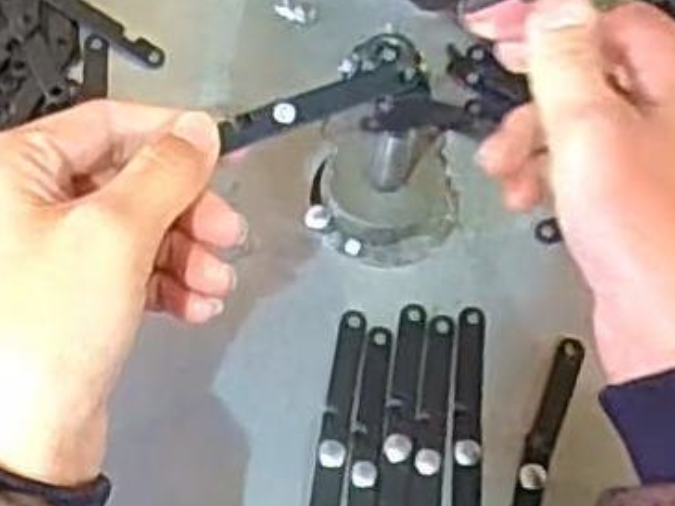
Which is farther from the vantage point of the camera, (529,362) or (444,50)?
(444,50)

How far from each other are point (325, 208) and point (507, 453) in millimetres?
100

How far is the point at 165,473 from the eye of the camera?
35.5 centimetres

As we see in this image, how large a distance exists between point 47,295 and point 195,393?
107 mm

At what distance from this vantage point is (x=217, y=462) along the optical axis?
35.8cm

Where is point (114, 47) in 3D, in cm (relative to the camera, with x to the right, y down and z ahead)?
(-8.0, -7.4, 42.2)

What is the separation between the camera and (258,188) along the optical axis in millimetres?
401

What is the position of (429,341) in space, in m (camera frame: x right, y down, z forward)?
(0.029, 0.029, 0.381)

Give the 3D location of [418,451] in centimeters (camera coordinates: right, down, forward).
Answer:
(2.5, 6.1, 36.3)

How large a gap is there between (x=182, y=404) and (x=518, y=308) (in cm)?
11.3

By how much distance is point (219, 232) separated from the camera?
0.31 metres

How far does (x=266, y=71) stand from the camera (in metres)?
0.42

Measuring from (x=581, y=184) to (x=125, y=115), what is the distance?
4.80 inches

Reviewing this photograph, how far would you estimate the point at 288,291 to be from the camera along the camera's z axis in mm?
385

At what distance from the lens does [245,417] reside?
0.36 metres

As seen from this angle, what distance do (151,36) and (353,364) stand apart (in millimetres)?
144

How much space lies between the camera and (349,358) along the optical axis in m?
0.38

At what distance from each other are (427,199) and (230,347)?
8.2 cm

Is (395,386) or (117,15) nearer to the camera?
(395,386)

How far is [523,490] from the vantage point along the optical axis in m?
0.36
